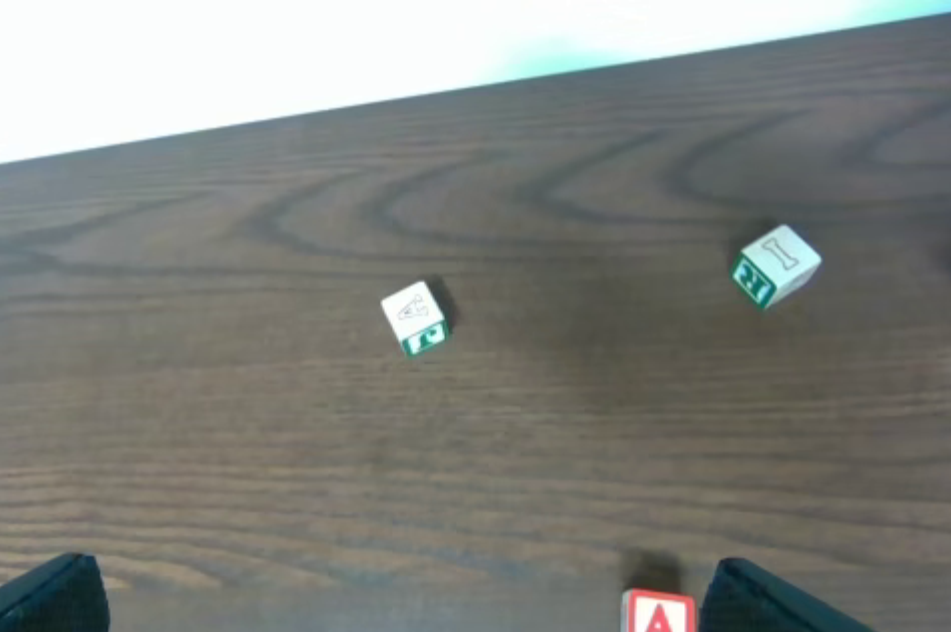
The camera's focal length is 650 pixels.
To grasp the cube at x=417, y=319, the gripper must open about 0.029 metres.
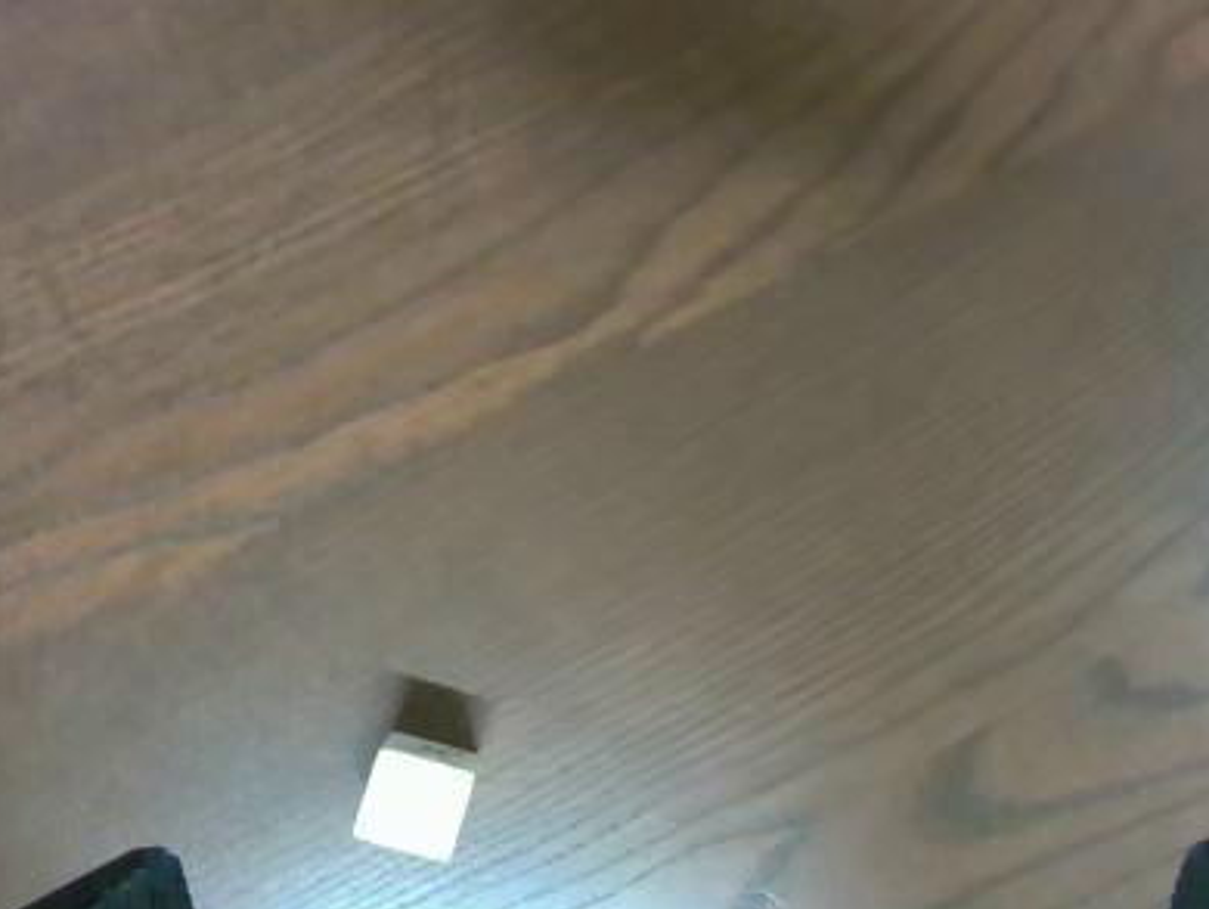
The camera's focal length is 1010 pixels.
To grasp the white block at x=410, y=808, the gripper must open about 0.030 metres.
